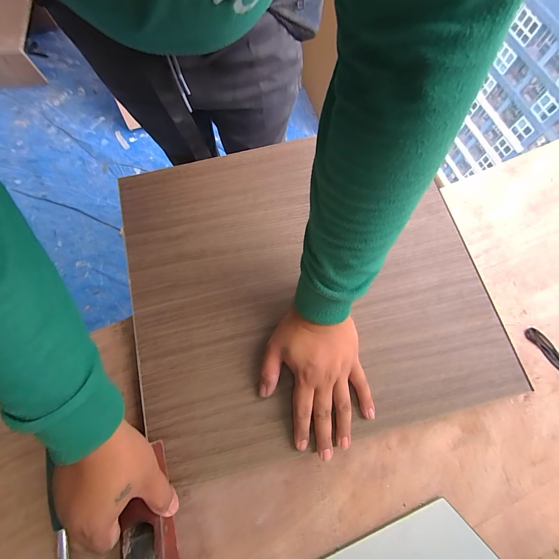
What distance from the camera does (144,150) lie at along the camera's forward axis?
121.7 cm

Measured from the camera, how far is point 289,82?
1.591 feet

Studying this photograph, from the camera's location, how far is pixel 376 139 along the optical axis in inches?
7.25

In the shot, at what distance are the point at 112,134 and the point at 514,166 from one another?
142.6cm

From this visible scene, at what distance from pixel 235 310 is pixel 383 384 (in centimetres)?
21.1

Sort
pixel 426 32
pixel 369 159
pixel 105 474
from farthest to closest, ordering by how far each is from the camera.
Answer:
pixel 105 474, pixel 369 159, pixel 426 32

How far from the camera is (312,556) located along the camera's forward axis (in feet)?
1.070

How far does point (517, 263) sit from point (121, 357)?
1.902 feet

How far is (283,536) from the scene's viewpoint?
1.087 ft

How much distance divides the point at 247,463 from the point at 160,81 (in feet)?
1.784

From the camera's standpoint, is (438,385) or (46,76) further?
(46,76)

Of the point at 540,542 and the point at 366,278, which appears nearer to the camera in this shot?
the point at 366,278

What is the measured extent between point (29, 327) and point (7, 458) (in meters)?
0.257

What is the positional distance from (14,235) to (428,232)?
46.6 cm

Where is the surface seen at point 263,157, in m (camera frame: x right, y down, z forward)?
(-0.025, -0.192, 0.449)

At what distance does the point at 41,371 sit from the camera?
23.3 cm

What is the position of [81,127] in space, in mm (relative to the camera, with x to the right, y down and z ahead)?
(-850, -653, 1224)

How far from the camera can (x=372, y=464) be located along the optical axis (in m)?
0.353

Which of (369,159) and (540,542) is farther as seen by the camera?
(540,542)

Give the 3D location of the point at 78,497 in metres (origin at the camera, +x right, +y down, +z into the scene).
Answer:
(-0.177, 0.191, 0.250)

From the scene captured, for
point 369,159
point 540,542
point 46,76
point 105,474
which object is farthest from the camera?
point 46,76

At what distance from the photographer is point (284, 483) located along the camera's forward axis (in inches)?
13.67

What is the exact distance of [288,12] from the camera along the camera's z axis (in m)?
0.406
